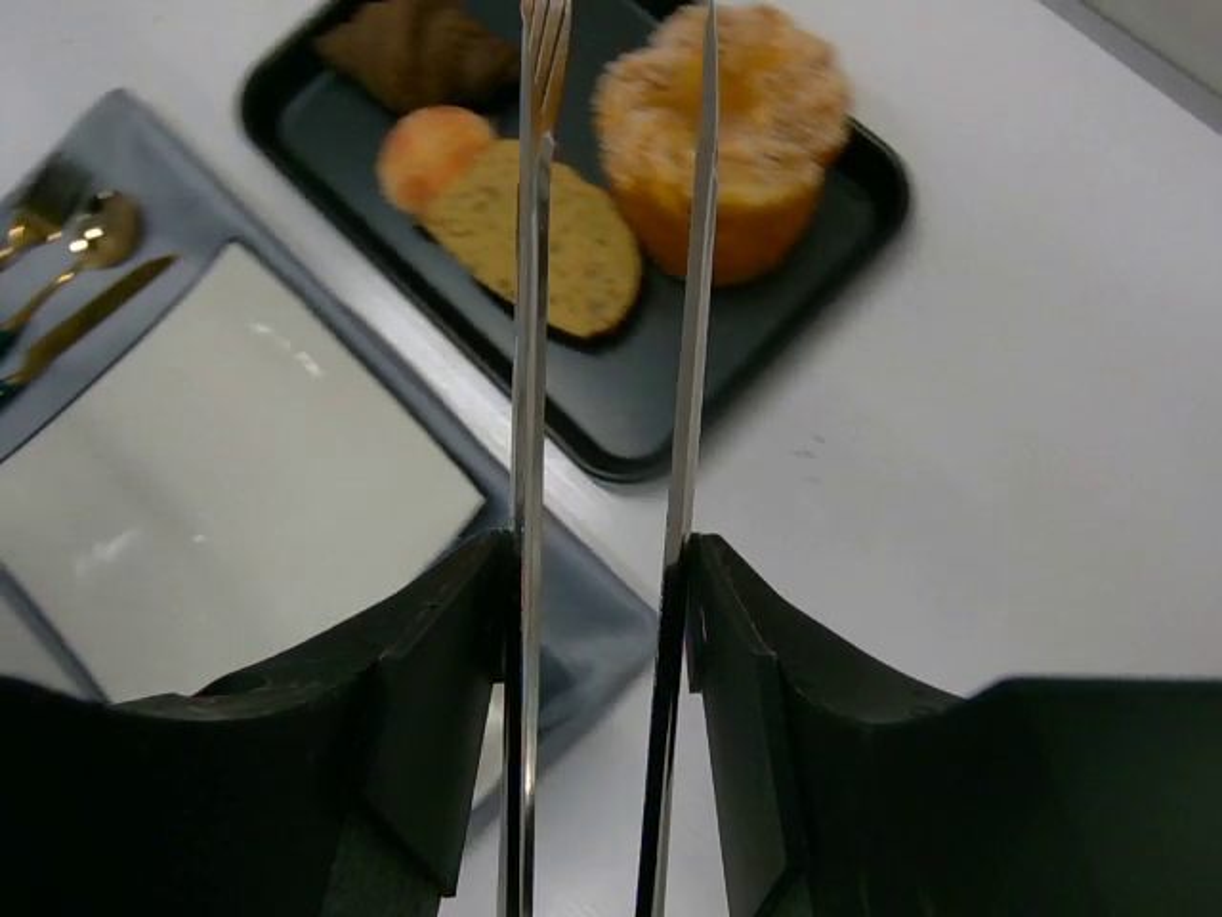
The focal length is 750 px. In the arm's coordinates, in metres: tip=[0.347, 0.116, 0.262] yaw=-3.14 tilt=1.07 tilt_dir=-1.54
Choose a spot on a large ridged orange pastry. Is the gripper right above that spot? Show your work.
Large ridged orange pastry: pixel (787, 128)
Where the gripper would land: (640, 584)
Gap right in the image: about 0.069 m
Gap up in the image: about 0.204 m
Image right, in the arm's axes = (cos(yaw), sin(yaw)) = (cos(-3.14), sin(-3.14)) = (-1.000, -0.002)
Image up, in the arm's axes = (-sin(yaw), cos(yaw)) = (0.002, -1.000)
Move = gap right * image right + gap up * image up = 0.069 * (-1.000, -0.002) + 0.204 * (0.002, -1.000) = (-0.069, -0.204) m
New position = tip + move = (0.347, 0.116) + (-0.069, -0.204) = (0.278, -0.088) m
Distance to move = sqrt((-0.069)^2 + (-0.204)^2) = 0.215 m
Lined up (within 0.02 m)? 0.215 >= 0.02, so no
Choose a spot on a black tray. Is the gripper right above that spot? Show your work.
Black tray: pixel (312, 123)
Where the gripper would land: (640, 584)
Gap right in the image: about -0.200 m
Gap up in the image: about 0.272 m
Image right, in the arm's axes = (cos(yaw), sin(yaw)) = (cos(-3.14), sin(-3.14)) = (-1.000, -0.002)
Image up, in the arm's axes = (-sin(yaw), cos(yaw)) = (0.002, -1.000)
Move = gap right * image right + gap up * image up = -0.200 * (-1.000, -0.002) + 0.272 * (0.002, -1.000) = (0.201, -0.272) m
New position = tip + move = (0.347, 0.116) + (0.201, -0.272) = (0.548, -0.156) m
Distance to move = sqrt(0.201^2 + (-0.272)^2) = 0.338 m
Lined up (within 0.02 m)? 0.338 >= 0.02, so no
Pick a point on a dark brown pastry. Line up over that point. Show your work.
Dark brown pastry: pixel (417, 52)
Where the gripper would land: (640, 584)
Gap right in the image: about -0.122 m
Gap up in the image: about 0.283 m
Image right, in the arm's axes = (cos(yaw), sin(yaw)) = (cos(-3.14), sin(-3.14)) = (-1.000, -0.002)
Image up, in the arm's axes = (-sin(yaw), cos(yaw)) = (0.002, -1.000)
Move = gap right * image right + gap up * image up = -0.122 * (-1.000, -0.002) + 0.283 * (0.002, -1.000) = (0.123, -0.283) m
New position = tip + move = (0.347, 0.116) + (0.123, -0.283) = (0.470, -0.167) m
Distance to move = sqrt(0.123^2 + (-0.283)^2) = 0.309 m
Lined up to begin with (within 0.02 m)? 0.309 >= 0.02, so no
